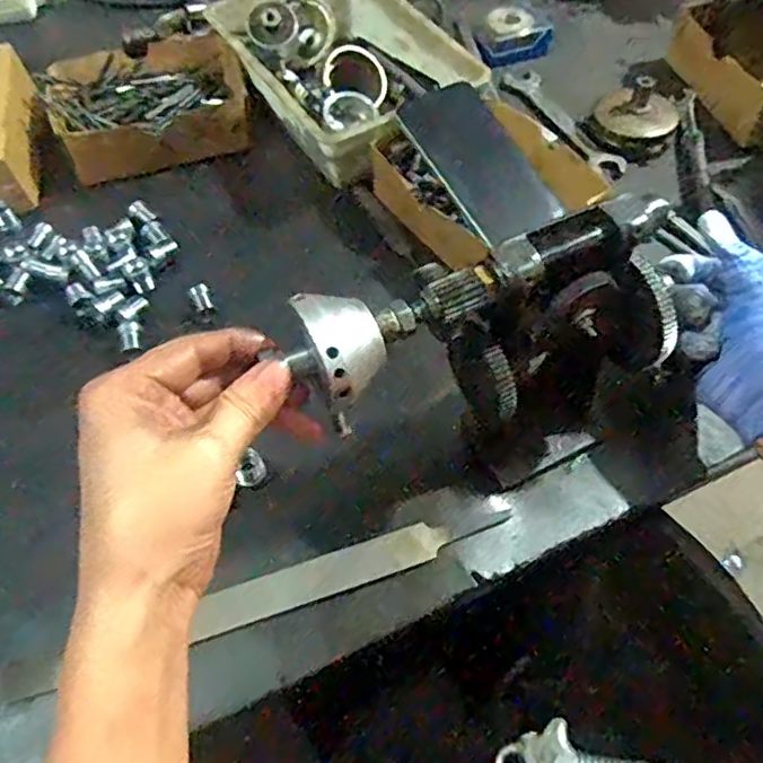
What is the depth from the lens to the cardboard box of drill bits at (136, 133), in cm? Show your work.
Edge pixels: (52, 128), (247, 88)
Real size parallel to the image plane ~ 18.7 cm
Size in pixels = sqrt((247 - 52)**2 + (128 - 88)**2) = 199 px
Focal length ~ 670 px
Distance from the camera = focal length * real size / size in pixels = 670 * 18.7 / 199 = 63.0 cm
